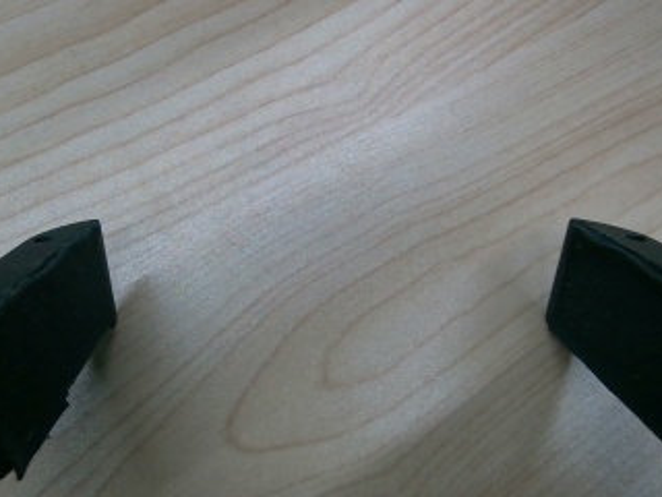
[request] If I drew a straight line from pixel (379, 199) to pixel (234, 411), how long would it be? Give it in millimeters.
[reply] 57 millimeters
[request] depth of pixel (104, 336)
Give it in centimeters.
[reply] 9.0 centimeters
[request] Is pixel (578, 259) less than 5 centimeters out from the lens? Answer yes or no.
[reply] no
